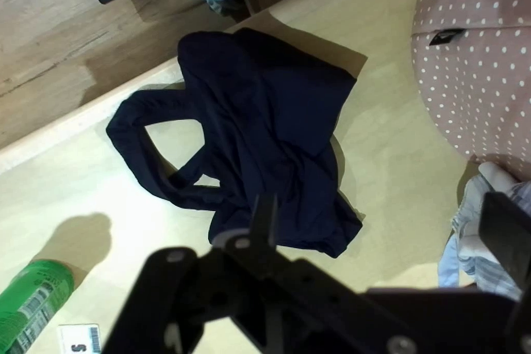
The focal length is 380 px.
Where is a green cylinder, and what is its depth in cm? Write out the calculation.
Pixel: (29, 303)
Edge pixels: (1, 293), (44, 327)
Size in pixels = sqrt((44 - 1)^2 + (327 - 293)^2) = 55 px
Real size ≈ 5.9 cm
Distance from the camera = focal length * real size / size in pixels = 380 * 5.9 / 55 = 40.8 cm
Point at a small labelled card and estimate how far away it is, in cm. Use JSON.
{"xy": [80, 338], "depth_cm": 53.7}
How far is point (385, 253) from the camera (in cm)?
55.3
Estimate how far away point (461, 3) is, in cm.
35.1
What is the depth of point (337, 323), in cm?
7.6
